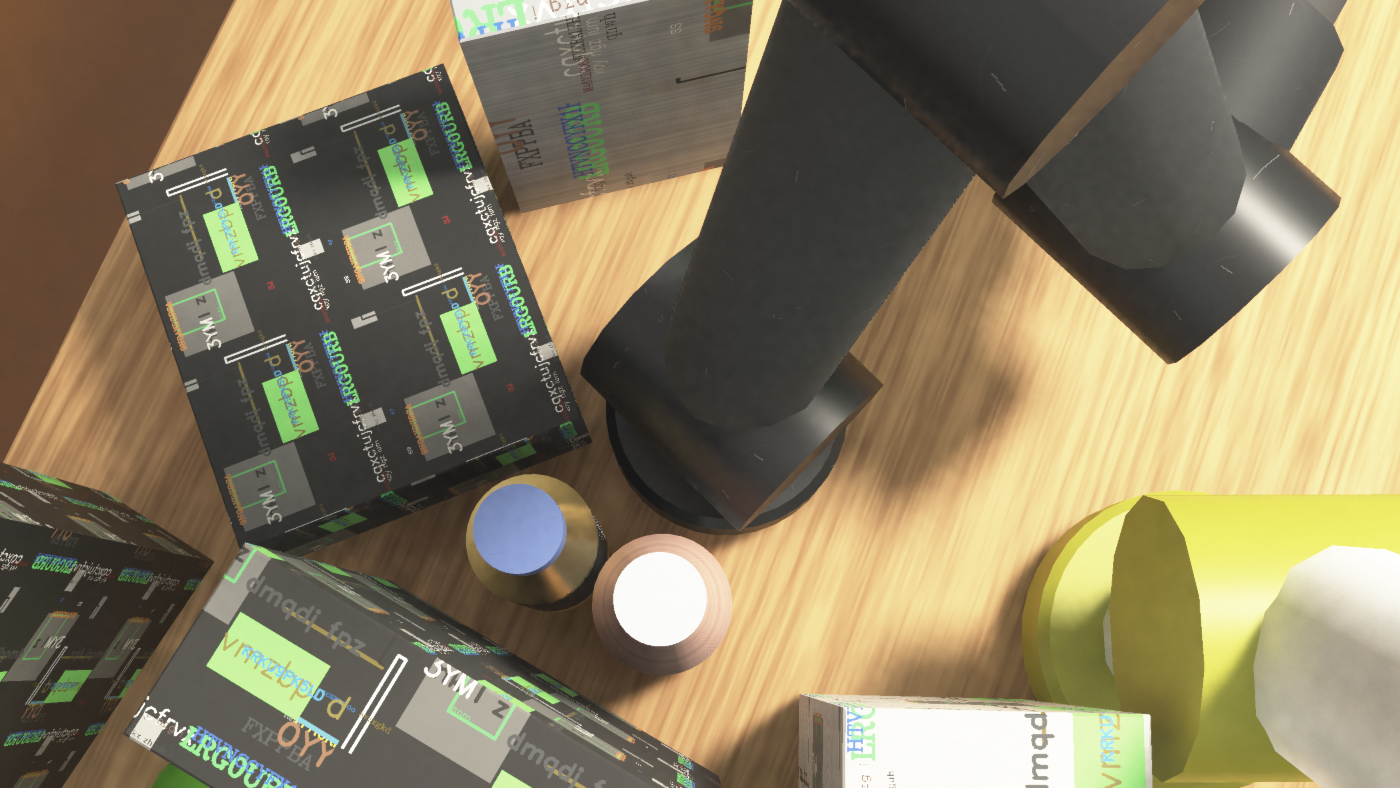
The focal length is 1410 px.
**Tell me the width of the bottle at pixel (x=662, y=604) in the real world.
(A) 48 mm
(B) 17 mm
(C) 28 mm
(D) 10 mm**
(A)

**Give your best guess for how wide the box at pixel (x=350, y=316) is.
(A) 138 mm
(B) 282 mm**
(A)

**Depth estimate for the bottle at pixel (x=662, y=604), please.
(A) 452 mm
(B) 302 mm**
(A)

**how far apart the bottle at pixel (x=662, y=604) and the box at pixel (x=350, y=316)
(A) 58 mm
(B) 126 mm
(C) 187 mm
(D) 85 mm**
(C)

